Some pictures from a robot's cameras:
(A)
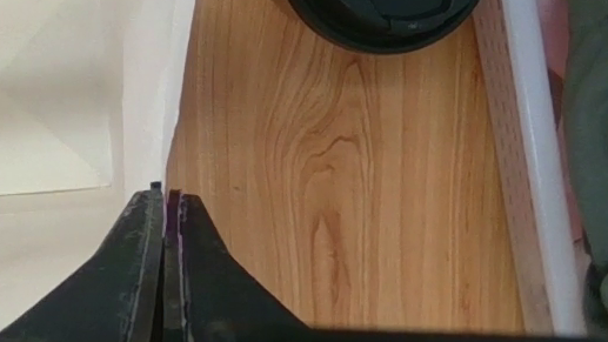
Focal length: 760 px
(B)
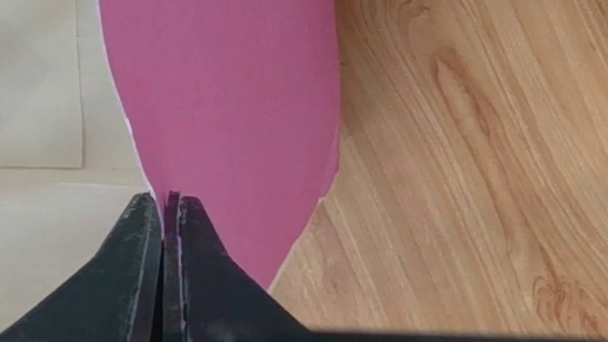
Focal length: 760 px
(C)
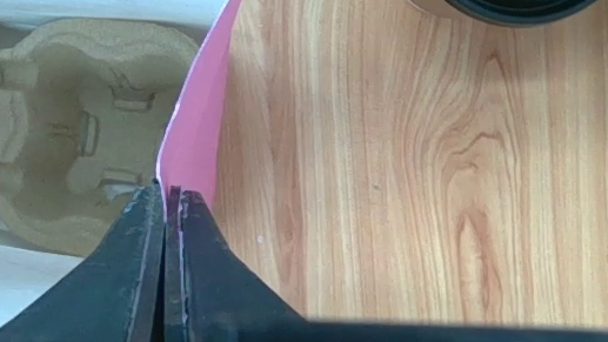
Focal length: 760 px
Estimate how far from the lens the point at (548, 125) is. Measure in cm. 41.7
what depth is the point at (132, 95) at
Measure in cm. 35.7
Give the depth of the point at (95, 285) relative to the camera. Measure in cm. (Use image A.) 9.4
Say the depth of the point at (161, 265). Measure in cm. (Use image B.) 10.5
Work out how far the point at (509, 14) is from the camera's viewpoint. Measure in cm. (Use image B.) 40.9
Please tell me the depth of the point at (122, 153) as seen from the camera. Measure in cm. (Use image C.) 36.6
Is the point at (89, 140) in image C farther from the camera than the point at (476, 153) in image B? no
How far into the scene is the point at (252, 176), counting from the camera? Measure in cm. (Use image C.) 39.5
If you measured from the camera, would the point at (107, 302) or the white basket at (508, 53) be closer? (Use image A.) point at (107, 302)
